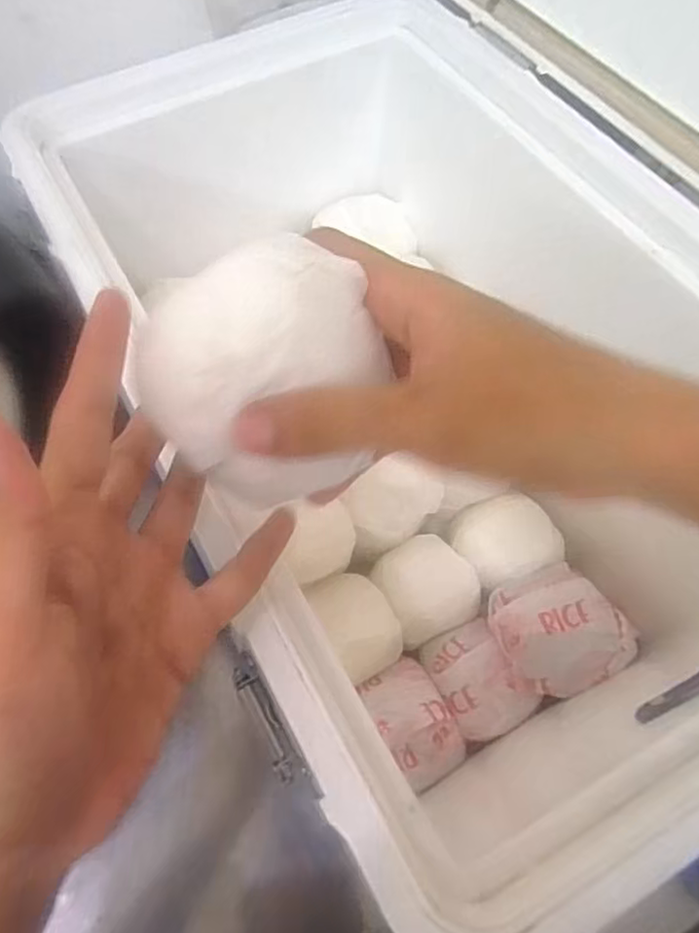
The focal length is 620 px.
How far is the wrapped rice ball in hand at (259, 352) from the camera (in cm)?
19.9
